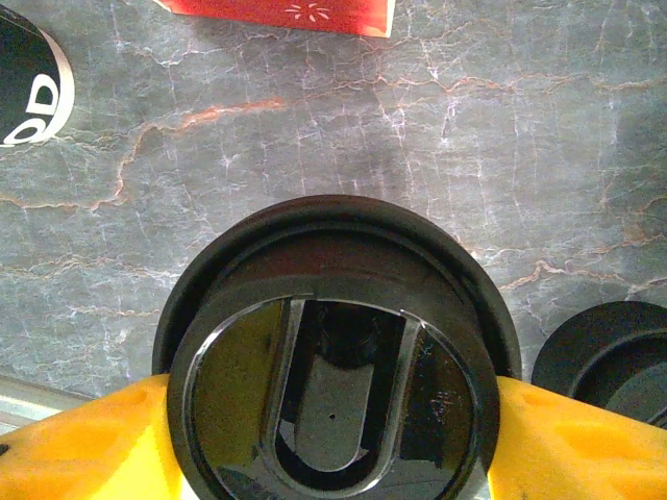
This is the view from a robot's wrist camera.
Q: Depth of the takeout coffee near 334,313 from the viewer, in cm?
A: 8.4 centimeters
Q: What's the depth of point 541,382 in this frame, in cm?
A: 20.8 centimeters
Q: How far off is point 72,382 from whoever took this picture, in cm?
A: 24.8 centimeters
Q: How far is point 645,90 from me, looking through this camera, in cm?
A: 18.7 centimeters
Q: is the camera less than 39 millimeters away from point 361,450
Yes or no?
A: No
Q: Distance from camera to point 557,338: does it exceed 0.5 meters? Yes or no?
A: No
